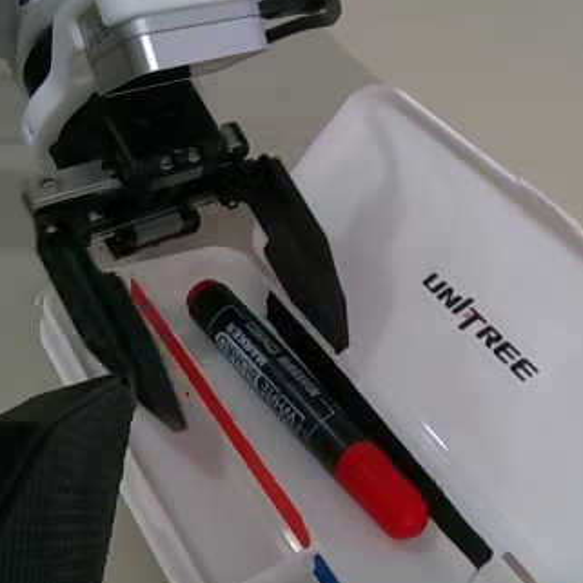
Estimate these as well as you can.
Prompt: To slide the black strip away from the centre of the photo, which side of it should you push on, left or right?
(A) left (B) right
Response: (A) left

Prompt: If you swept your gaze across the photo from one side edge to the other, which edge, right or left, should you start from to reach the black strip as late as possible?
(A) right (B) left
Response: (B) left

